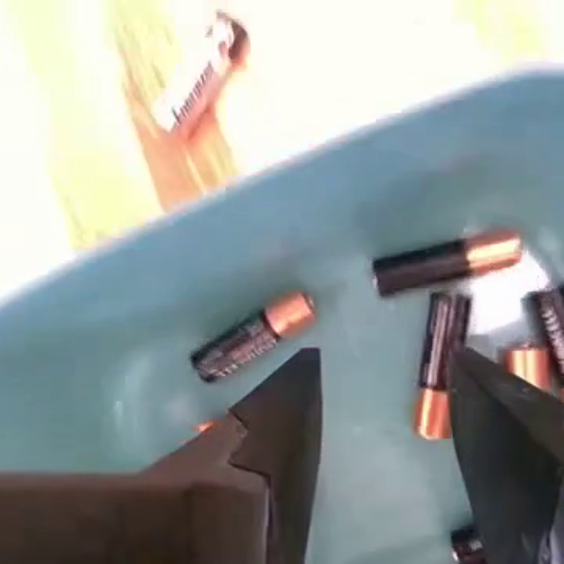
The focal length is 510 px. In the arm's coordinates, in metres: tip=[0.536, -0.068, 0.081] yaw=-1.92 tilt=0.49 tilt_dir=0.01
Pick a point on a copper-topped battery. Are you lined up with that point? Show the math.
Copper-topped battery: at (459, 259)
Going straight down, the gripper lands at: (404, 363)
Gap right in the picture ≈ 0.019 m
Gap up in the picture ≈ 0.035 m
Picture right, in the arm's axes = (cos(yaw), sin(yaw)) = (cos(-1.92), sin(-1.92)) = (-0.342, -0.940)
Picture up, in the arm's axes = (-sin(yaw), cos(yaw)) = (0.940, -0.342)
Move = gap right * picture right + gap up * picture up = 0.019 * (-0.342, -0.940) + 0.035 * (0.940, -0.342) = (0.026, -0.030) m
Target = tip + move = (0.536, -0.068) + (0.026, -0.030) = (0.562, -0.098) m
Distance to move = sqrt(0.026^2 + (-0.030)^2) = 0.040 m
Lined up (within 0.02 m)? 0.040 >= 0.02, so no
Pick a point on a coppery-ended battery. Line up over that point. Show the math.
Coppery-ended battery: at (279, 321)
Going straight down, the gripper lands at: (404, 363)
Gap right in the picture ≈ -0.042 m
Gap up in the picture ≈ 0.015 m
Picture right, in the arm's axes = (cos(yaw), sin(yaw)) = (cos(-1.92), sin(-1.92)) = (-0.342, -0.940)
Picture up, in the arm's axes = (-sin(yaw), cos(yaw)) = (0.940, -0.342)
Move = gap right * picture right + gap up * picture up = -0.042 * (-0.342, -0.940) + 0.015 * (0.940, -0.342) = (0.028, 0.034) m
Target = tip + move = (0.536, -0.068) + (0.028, 0.034) = (0.564, -0.034) m
Distance to move = sqrt(0.028^2 + 0.034^2) = 0.044 m
Lined up before the move (within 0.02 m)? 0.044 >= 0.02, so no
